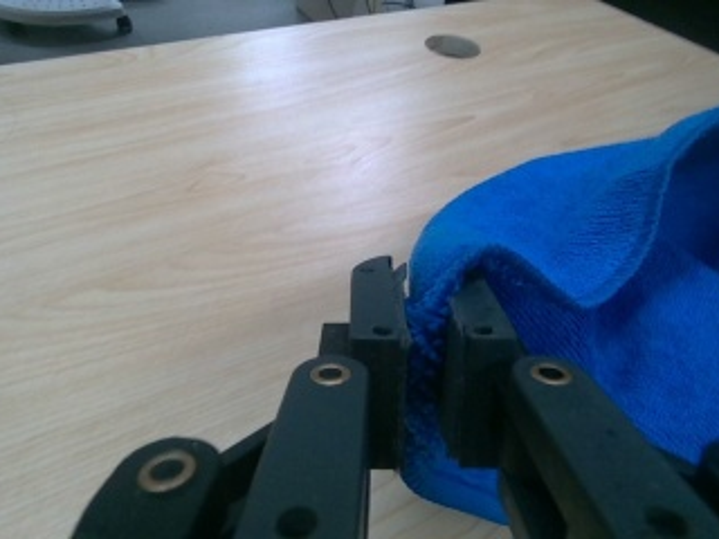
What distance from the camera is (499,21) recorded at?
0.48 m

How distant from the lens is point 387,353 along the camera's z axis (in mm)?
78

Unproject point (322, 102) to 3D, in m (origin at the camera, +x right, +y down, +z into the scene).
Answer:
(-0.026, -0.117, 0.341)

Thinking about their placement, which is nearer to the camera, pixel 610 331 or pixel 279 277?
pixel 610 331

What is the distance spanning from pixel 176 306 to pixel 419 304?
147mm

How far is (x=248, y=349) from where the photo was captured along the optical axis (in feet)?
0.65

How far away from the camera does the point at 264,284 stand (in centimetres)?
22.3

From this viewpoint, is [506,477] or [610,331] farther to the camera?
[610,331]

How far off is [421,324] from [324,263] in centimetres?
14.7

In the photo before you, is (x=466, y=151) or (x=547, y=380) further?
(x=466, y=151)

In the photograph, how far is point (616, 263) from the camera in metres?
0.12

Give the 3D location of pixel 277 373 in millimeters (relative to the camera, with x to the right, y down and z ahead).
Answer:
(-32, 41, 192)

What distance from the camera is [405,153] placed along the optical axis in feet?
1.00

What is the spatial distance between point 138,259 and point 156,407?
79 mm

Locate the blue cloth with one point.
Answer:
[628, 279]

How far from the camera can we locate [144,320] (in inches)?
8.03

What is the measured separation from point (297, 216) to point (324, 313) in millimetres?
66

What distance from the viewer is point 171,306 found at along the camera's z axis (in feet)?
0.69
